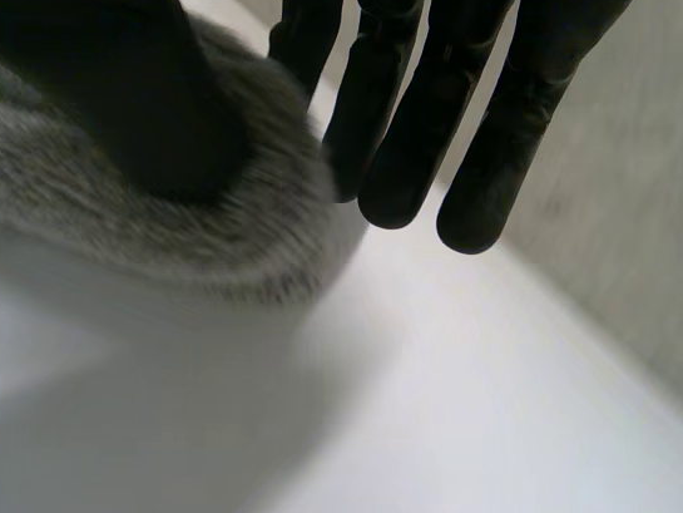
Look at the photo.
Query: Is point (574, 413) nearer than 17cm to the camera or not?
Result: no
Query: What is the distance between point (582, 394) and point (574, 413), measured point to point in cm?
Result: 4
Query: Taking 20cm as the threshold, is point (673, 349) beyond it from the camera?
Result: yes
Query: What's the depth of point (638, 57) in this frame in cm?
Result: 52
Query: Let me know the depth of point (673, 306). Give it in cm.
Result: 53
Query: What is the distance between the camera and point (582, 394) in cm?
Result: 44
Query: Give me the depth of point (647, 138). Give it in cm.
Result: 52
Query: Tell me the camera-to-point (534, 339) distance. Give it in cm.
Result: 46
